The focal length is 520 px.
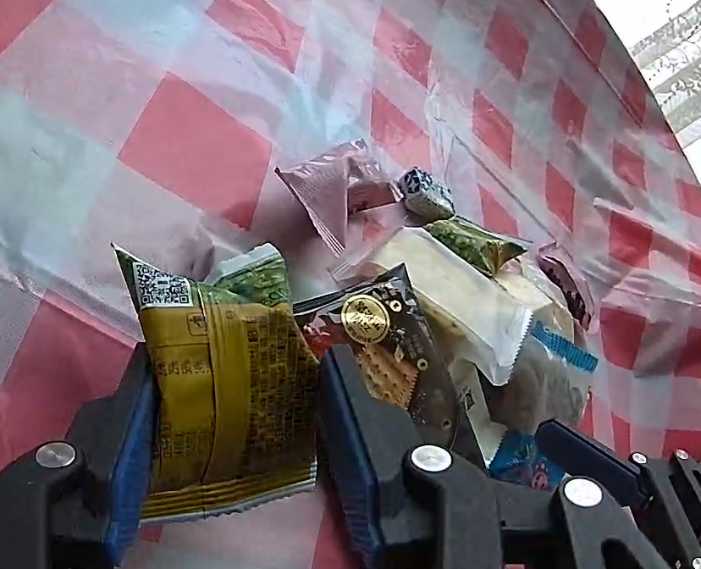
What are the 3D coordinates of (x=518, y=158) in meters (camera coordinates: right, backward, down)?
(0.156, -0.450, -0.108)

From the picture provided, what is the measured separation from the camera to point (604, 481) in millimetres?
185

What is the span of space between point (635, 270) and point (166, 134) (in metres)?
0.502

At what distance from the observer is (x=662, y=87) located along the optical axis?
72.9cm

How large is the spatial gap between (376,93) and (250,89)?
0.375 feet

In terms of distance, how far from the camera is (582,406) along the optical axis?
0.907 ft

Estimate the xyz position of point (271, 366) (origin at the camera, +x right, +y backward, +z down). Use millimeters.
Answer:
(-18, -119, 19)

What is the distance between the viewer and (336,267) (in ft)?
0.721

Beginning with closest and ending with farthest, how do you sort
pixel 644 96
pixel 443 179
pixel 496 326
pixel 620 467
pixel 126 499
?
pixel 126 499 → pixel 620 467 → pixel 496 326 → pixel 443 179 → pixel 644 96

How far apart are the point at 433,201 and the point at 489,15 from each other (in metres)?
0.288

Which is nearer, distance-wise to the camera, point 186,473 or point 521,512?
point 521,512

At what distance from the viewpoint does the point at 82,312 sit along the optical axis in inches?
5.23

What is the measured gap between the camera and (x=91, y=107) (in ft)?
0.518

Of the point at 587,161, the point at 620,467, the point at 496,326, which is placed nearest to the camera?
the point at 620,467

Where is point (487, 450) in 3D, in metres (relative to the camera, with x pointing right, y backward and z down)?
(0.067, -0.235, 0.079)

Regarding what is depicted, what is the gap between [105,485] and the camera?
0.072 meters

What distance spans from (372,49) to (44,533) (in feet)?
1.142

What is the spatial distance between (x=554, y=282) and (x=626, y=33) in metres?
0.540

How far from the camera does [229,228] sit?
18.5 cm

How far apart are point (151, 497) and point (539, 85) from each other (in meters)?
0.521

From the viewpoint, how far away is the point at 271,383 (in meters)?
0.119

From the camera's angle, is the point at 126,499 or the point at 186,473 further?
the point at 186,473

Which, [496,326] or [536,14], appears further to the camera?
[536,14]
